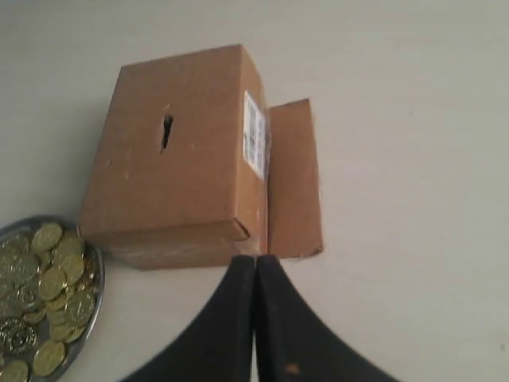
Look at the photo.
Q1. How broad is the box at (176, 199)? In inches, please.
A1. About 6.0 in, judging by the image.

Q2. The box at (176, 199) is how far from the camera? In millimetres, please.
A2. Close to 303 mm.

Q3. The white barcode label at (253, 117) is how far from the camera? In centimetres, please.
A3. 36.9 cm, roughly.

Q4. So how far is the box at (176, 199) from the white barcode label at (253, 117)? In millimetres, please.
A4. It comes to 116 mm.

